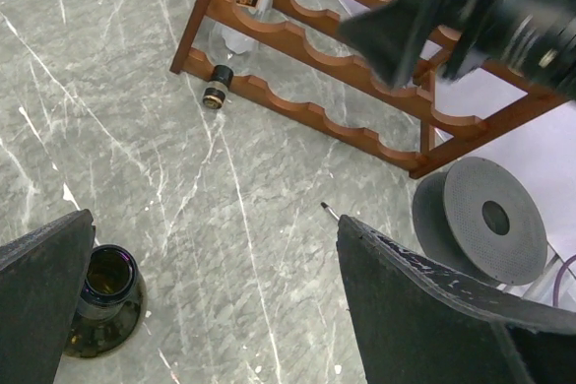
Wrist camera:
For a grab at the centre of this view, which way would the grab be too far relative to the bottle at (111,298), right or left?
1. left
2. right
2. right
If this photo were printed on thin paper and viewed from the front, which side would the bottle at (111,298) be on, right or left?
1. right
2. left
2. left
